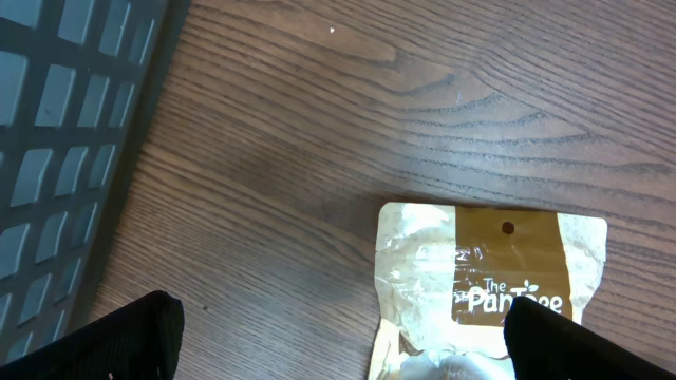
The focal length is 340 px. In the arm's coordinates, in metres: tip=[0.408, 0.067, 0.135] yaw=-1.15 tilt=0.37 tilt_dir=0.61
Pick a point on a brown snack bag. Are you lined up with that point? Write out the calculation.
Brown snack bag: pixel (466, 258)
Where the gripper would land: (352, 220)
Offset right in the image: about 0.064 m
Offset up in the image: about -0.011 m
Image right, in the arm's axes = (cos(yaw), sin(yaw)) = (cos(-1.15), sin(-1.15)) = (0.408, -0.913)
Image up, in the arm's axes = (-sin(yaw), cos(yaw)) = (0.913, 0.408)
Move = offset right * image right + offset up * image up = 0.064 * (0.408, -0.913) + (-0.011) * (0.913, 0.408) = (0.016, -0.063) m
New position = tip + move = (0.408, 0.067) + (0.016, -0.063) = (0.424, 0.004) m
Length of the move = sqrt(0.016^2 + (-0.063)^2) = 0.065 m
Lined up (within 0.02 m)? 0.065 >= 0.02, so no
